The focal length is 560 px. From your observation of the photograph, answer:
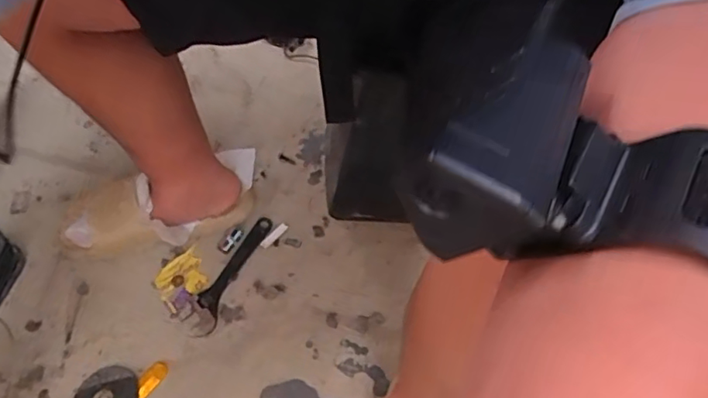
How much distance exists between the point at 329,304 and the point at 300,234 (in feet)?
0.398

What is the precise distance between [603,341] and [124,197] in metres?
0.780

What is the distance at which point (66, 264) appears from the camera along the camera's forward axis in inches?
32.11

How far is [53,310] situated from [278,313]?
32.5 cm

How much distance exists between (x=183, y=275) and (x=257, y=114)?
13.13 inches

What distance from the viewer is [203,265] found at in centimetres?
81.2

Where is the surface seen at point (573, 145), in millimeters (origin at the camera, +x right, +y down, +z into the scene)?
(55, -14, 146)

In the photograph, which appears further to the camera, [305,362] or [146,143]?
[305,362]

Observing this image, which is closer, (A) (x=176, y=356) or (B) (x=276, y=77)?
(A) (x=176, y=356)

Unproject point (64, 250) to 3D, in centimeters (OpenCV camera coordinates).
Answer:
(-43.8, 7.8, 82.3)

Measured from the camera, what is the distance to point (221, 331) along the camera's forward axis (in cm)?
75.3

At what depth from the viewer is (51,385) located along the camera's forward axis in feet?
2.359

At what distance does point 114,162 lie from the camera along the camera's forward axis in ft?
3.219

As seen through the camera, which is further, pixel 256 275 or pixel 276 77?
pixel 276 77

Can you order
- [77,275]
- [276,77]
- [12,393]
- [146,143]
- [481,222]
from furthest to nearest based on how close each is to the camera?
1. [276,77]
2. [77,275]
3. [12,393]
4. [146,143]
5. [481,222]

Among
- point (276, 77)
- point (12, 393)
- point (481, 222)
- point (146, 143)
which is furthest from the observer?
point (276, 77)

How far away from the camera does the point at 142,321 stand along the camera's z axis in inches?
30.09

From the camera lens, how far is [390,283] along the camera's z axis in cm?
77.6

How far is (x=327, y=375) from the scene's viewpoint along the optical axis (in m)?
0.724

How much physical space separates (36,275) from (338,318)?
0.459 m

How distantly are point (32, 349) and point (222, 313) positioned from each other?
10.38 inches

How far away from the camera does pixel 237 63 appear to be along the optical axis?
3.524 feet

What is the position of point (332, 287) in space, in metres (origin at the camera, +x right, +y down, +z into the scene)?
(-0.031, 0.123, 0.787)
